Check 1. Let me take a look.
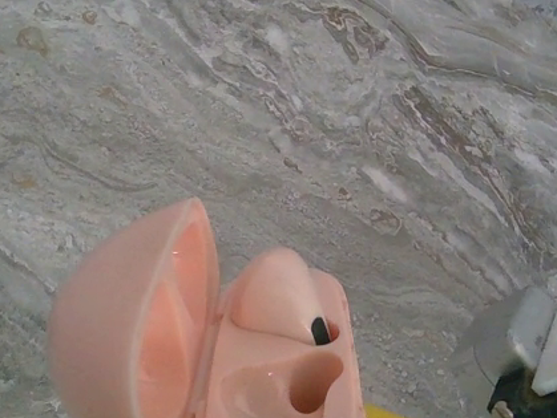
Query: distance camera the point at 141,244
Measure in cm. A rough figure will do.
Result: roughly 7 centimetres
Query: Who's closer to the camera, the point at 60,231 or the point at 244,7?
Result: the point at 60,231
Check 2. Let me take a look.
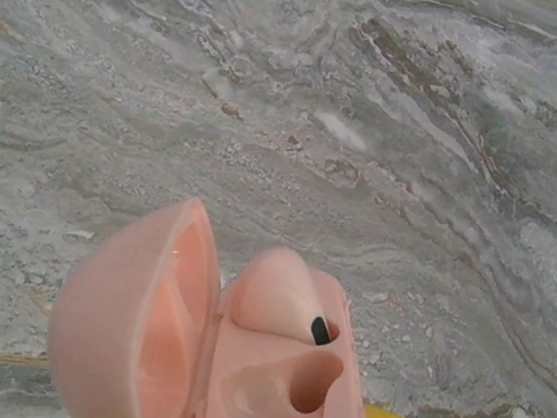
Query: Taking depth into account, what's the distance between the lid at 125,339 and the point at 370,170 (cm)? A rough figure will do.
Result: roughly 24 centimetres
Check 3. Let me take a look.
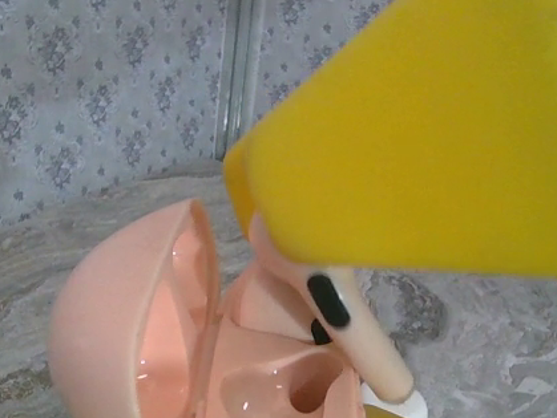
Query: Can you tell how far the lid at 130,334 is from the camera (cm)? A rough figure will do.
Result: roughly 5 centimetres
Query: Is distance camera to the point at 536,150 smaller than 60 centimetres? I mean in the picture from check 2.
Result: yes
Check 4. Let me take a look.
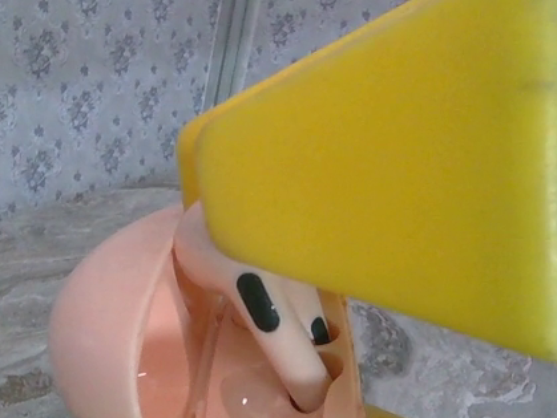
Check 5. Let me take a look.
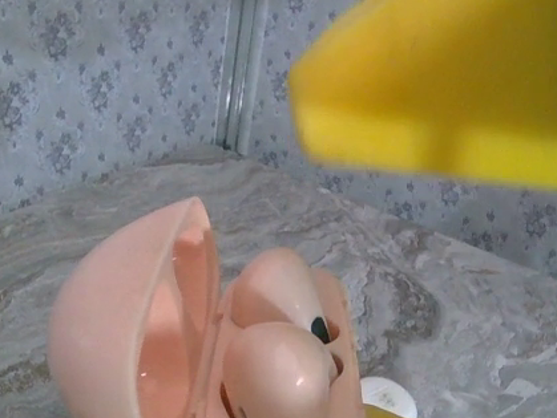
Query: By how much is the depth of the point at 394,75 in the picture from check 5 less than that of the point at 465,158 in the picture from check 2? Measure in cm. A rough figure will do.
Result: 24 centimetres
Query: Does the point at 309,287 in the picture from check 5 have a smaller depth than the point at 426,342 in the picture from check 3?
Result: yes
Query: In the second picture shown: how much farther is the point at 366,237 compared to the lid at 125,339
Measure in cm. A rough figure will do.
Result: roughly 21 centimetres
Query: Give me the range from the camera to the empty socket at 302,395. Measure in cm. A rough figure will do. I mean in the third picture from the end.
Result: roughly 7 centimetres
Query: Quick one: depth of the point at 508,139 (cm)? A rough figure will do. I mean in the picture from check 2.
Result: roughly 36 centimetres
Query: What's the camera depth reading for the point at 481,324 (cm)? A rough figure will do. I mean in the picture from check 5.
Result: roughly 49 centimetres
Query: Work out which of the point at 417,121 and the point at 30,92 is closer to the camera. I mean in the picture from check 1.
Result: the point at 30,92
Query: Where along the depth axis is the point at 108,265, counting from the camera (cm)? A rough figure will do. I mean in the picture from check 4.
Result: roughly 6 centimetres
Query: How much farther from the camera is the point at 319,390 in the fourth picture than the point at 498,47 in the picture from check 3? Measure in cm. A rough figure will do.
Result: 2 centimetres
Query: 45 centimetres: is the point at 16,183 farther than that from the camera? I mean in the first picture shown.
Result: no
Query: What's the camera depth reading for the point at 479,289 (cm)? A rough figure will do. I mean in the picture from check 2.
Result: roughly 28 centimetres
